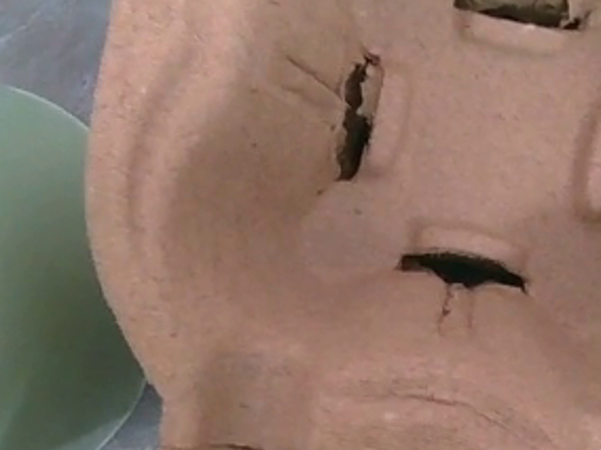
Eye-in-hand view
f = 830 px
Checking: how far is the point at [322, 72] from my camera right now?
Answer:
13.3 cm
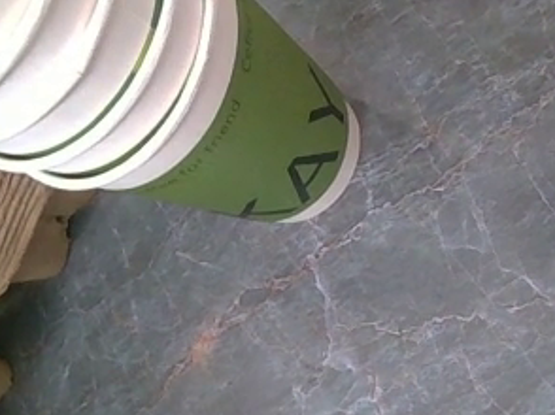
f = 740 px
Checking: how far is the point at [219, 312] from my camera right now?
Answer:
31.9 cm
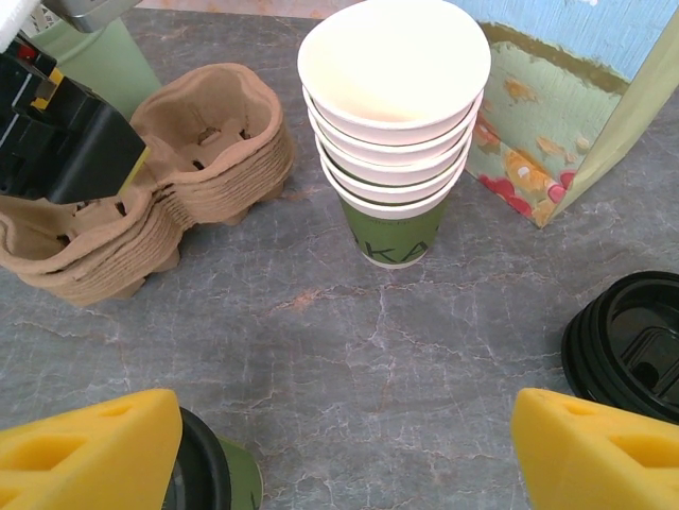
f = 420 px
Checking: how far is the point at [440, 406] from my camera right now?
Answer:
28.2 cm
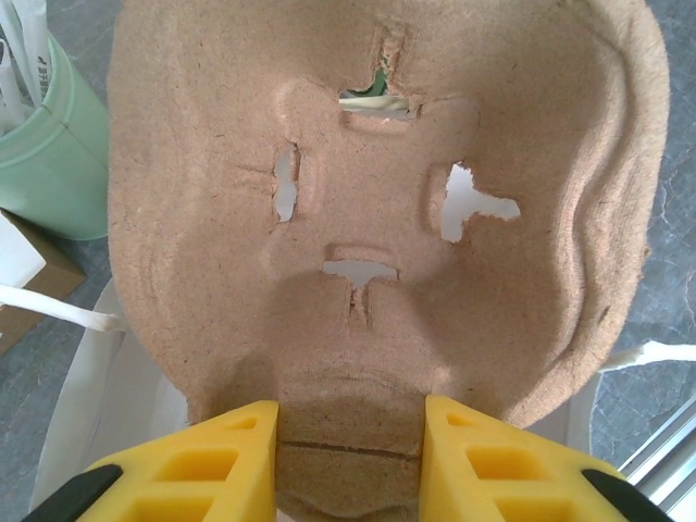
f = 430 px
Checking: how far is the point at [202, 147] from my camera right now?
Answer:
9.0 cm
